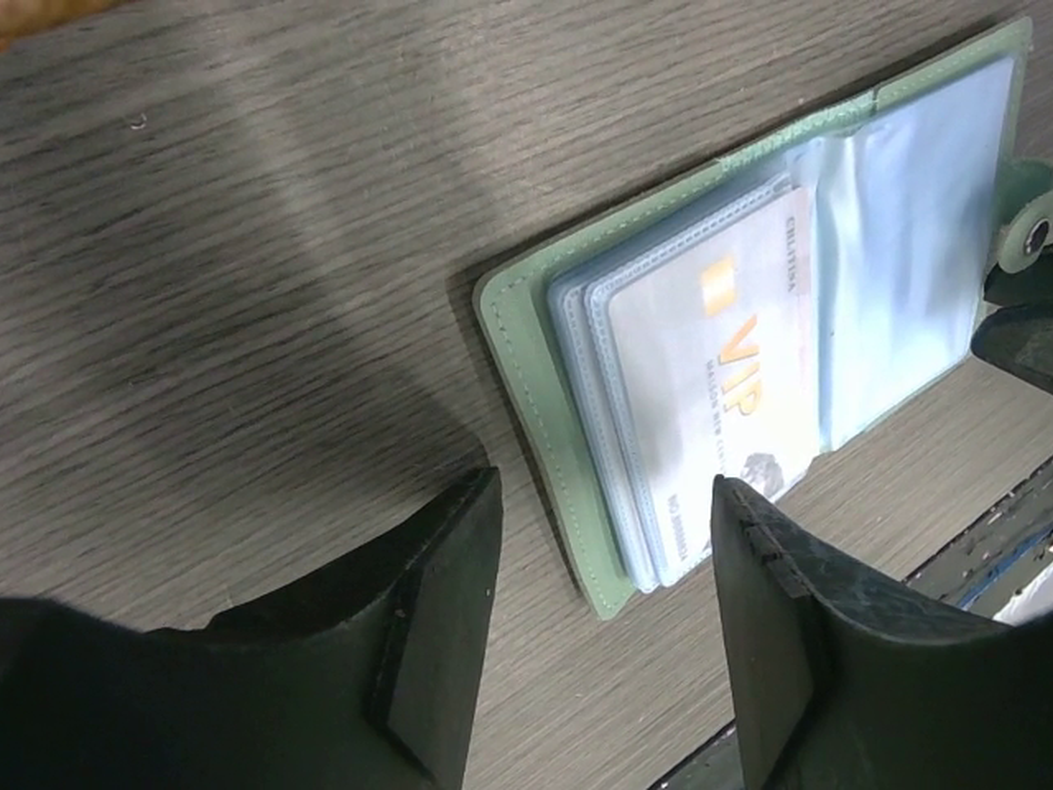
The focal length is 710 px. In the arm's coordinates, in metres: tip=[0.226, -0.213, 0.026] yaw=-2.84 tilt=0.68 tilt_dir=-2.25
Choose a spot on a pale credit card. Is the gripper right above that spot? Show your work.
Pale credit card: at (714, 329)
Spot straight below the gripper: (584, 470)
Offset right in the picture ≈ 0.029 m
Offset up in the picture ≈ 0.029 m
Picture right, in the arm's axes = (cos(yaw), sin(yaw)) = (cos(-2.84), sin(-2.84)) = (-0.955, -0.297)
Picture up, in the arm's axes = (-sin(yaw), cos(yaw)) = (0.297, -0.955)
Move = offset right × picture right + offset up × picture up = 0.029 × (-0.955, -0.297) + 0.029 × (0.297, -0.955) = (-0.019, -0.036) m
Target = tip + move = (0.226, -0.213) + (-0.019, -0.036) = (0.207, -0.249) m
Distance to move = √((-0.019)² + (-0.036)²) = 0.041 m
Lined up (within 0.02 m)? 0.041 ≥ 0.02, so no
